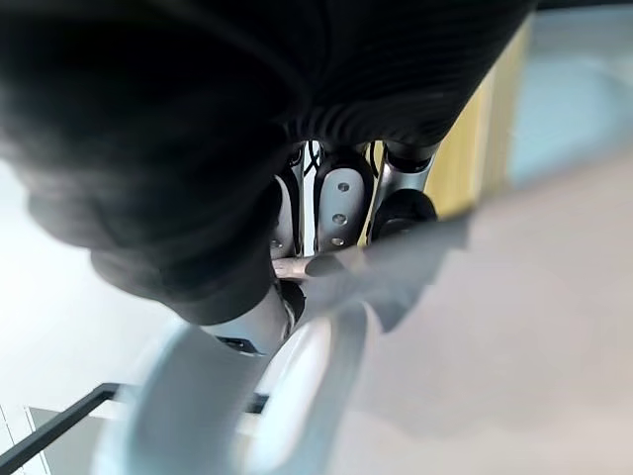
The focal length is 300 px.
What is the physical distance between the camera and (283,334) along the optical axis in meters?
0.104

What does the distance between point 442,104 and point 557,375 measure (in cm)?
11.0

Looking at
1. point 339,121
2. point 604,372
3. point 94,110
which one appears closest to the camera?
point 94,110

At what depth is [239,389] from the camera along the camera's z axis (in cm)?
12.0

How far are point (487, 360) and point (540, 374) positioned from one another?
0.018 meters

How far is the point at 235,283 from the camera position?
0.069m

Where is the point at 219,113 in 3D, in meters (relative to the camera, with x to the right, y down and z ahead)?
(-0.013, -0.020, 0.043)

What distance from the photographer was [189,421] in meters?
0.117

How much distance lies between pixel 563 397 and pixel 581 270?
50 mm

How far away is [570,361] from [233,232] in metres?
0.131

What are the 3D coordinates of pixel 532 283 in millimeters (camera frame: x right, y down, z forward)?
(90, 14, 120)

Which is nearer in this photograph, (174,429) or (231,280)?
(231,280)

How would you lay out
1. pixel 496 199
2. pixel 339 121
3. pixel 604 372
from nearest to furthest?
1. pixel 339 121
2. pixel 604 372
3. pixel 496 199

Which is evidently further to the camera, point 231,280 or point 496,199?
point 496,199

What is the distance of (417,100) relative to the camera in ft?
0.196

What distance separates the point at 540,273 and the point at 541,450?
65 millimetres

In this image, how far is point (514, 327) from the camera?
11.6 cm

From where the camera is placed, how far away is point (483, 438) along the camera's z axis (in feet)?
0.353

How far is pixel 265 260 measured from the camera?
0.074 m

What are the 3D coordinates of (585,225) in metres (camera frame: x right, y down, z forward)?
(0.116, -0.010, 0.123)

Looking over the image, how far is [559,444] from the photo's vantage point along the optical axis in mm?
102

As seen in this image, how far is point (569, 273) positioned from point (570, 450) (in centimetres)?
6.5

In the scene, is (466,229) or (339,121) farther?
(466,229)
